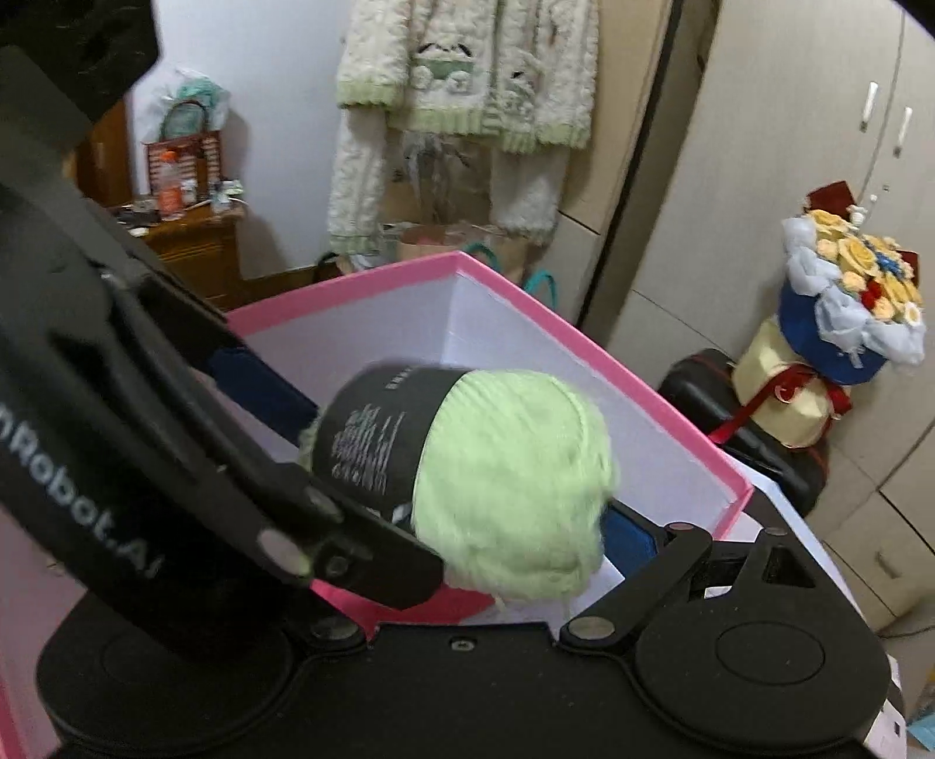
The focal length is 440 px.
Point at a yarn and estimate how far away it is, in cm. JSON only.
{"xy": [514, 480], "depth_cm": 10.8}
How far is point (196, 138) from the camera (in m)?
0.840
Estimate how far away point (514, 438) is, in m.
0.112
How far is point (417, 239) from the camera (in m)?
1.060
